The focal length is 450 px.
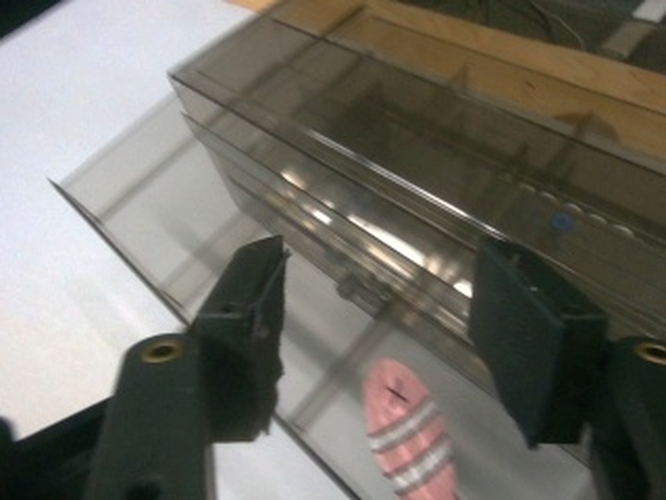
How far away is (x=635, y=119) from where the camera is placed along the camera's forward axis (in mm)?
203

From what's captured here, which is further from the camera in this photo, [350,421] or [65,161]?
[65,161]

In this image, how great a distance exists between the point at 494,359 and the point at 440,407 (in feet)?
0.430

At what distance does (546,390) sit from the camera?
2.86 inches

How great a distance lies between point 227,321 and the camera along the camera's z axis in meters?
0.072

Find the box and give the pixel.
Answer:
(519, 178)

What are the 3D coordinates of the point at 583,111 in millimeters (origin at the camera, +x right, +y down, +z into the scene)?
(120, -66, 215)

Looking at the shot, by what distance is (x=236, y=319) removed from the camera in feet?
0.235

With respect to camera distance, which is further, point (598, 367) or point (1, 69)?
point (1, 69)

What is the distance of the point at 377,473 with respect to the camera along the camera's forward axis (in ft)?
0.652

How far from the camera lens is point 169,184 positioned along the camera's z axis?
325 mm

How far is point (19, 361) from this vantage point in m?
0.264

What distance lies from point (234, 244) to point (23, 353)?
0.139 meters

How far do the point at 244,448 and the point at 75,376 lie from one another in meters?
0.111

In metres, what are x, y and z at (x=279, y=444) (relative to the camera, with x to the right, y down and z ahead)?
(-0.025, 0.092, 0.213)

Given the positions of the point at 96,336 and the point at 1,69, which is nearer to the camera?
the point at 96,336

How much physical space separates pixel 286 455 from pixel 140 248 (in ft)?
0.544

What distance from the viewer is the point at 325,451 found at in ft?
0.683
